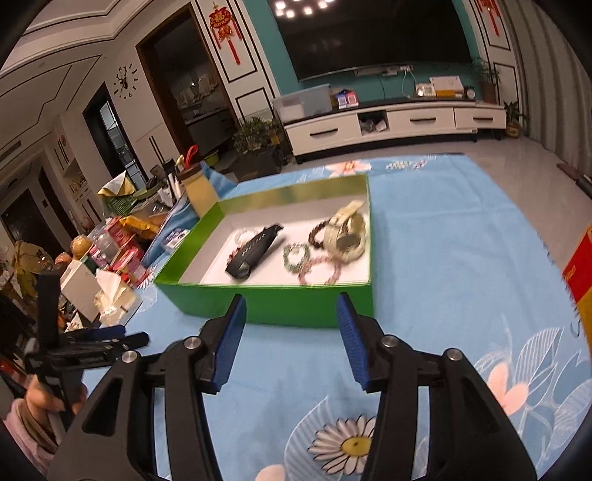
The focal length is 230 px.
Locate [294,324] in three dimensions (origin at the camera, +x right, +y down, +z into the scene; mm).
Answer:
(2, 88, 230)

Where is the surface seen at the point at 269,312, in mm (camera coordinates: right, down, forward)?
(-23, 73, 224)

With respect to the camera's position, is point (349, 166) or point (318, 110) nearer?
point (349, 166)

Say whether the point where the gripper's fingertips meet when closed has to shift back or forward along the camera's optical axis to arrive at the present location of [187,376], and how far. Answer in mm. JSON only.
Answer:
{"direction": "back", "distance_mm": 72}

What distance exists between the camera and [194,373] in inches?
2.41

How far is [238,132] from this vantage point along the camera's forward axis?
74.17 inches

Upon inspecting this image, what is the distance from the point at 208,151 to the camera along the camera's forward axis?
9.998 feet

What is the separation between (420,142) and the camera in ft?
5.150

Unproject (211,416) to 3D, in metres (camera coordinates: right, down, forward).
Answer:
(-0.084, 0.181, 0.172)

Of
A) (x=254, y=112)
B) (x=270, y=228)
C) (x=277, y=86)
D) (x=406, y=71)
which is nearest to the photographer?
(x=270, y=228)

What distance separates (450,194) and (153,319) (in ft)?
1.795

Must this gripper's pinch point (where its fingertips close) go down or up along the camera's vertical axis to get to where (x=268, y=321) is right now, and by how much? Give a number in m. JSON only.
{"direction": "down", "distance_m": 0.053}

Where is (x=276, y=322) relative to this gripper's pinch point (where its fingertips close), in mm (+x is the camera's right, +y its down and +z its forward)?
(-18, 51, 106)

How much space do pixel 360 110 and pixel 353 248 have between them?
164.5 centimetres

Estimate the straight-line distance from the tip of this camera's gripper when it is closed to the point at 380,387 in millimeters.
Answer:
74

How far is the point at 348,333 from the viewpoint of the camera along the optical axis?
0.096 metres

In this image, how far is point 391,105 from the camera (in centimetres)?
140.8

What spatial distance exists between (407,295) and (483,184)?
11.85 inches

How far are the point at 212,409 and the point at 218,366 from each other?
0.183 metres

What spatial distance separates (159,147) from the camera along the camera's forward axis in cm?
236.6

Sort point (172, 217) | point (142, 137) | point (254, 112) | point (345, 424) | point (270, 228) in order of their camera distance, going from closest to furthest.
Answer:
point (345, 424), point (270, 228), point (172, 217), point (254, 112), point (142, 137)

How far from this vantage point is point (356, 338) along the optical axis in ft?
0.276

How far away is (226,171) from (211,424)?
8.989ft

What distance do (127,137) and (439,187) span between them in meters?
3.506

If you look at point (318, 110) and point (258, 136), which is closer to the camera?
point (318, 110)

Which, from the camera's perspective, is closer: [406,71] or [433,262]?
[433,262]

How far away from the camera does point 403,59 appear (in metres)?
1.286
